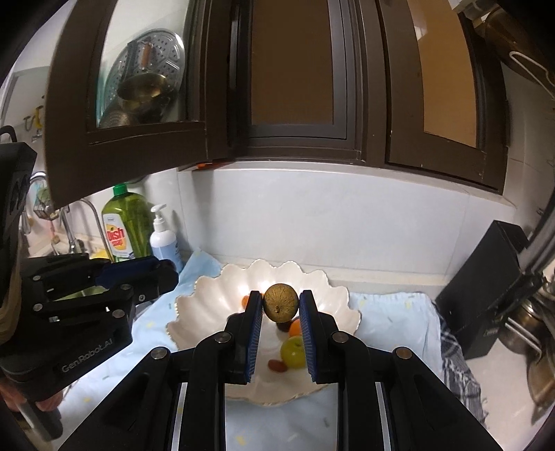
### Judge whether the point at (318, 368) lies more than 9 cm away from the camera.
nope

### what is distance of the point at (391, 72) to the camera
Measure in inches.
10.8 in

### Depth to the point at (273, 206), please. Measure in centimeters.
38.2 cm

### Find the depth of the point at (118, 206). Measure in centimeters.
33.2 cm

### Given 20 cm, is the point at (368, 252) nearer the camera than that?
nope

